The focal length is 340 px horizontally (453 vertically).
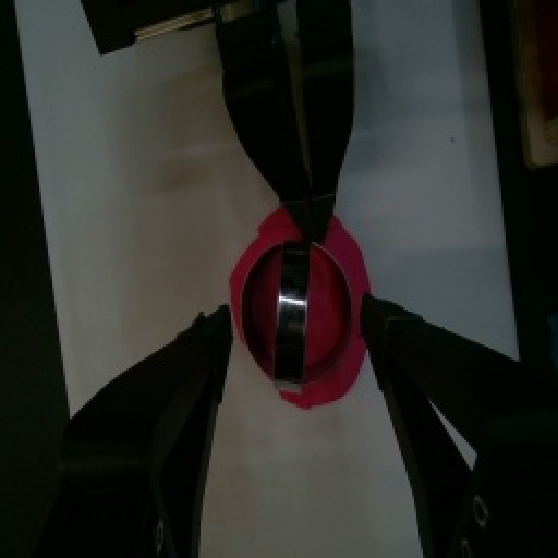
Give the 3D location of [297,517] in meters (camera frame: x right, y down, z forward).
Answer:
(0.011, 0.108, 0.205)

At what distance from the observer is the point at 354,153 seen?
194 millimetres

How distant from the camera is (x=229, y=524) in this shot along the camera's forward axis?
209 mm

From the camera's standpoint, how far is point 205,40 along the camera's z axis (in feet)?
0.66

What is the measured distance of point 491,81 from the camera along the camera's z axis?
0.617ft

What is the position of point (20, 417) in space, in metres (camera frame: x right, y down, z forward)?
(-0.165, 0.066, 0.216)

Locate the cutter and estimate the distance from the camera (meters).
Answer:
[295,317], 0.149 meters

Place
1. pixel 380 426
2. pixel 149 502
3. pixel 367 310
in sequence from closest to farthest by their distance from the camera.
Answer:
pixel 149 502
pixel 367 310
pixel 380 426

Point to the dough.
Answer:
(332, 375)

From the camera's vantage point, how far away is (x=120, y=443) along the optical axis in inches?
2.77

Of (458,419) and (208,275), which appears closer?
(458,419)

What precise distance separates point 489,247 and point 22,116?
28.6 centimetres

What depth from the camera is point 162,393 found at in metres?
0.08

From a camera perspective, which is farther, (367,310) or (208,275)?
(208,275)

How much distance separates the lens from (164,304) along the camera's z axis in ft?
0.68

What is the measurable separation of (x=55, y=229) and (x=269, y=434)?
0.530 ft

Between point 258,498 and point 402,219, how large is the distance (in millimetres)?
150

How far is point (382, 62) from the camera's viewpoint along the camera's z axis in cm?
19.0

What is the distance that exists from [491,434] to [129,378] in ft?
0.28
